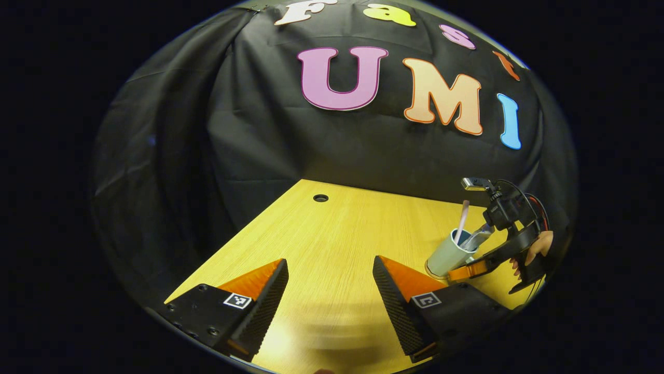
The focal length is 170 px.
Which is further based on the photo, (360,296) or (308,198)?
(308,198)

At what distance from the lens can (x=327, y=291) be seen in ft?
0.83

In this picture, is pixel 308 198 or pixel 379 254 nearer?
pixel 379 254

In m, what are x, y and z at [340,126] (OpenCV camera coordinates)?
(0.031, -0.247, 0.535)

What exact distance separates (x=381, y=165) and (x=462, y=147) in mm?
348

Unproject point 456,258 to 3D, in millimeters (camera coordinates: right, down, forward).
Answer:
(248, 155, 232)

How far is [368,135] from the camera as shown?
0.54m

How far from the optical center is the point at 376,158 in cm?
57.6

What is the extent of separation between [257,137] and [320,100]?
30.2 centimetres

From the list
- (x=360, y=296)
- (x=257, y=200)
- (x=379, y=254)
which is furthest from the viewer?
(x=257, y=200)

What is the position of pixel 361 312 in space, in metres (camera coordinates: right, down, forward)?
(0.053, 0.245, 0.211)

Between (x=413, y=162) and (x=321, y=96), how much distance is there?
423mm

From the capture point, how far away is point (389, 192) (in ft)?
2.11

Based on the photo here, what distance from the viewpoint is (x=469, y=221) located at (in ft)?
1.55

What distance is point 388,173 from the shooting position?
23.60 inches

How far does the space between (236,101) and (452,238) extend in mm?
857

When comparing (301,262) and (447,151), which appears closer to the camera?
(301,262)

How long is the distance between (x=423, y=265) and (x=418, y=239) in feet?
0.33

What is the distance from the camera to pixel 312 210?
0.50 meters

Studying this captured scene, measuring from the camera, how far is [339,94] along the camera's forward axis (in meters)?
0.47

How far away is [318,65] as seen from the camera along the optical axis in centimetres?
41.6

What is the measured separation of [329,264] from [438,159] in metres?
0.55

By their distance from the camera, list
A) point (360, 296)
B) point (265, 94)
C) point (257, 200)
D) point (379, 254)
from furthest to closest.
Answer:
point (257, 200)
point (265, 94)
point (379, 254)
point (360, 296)
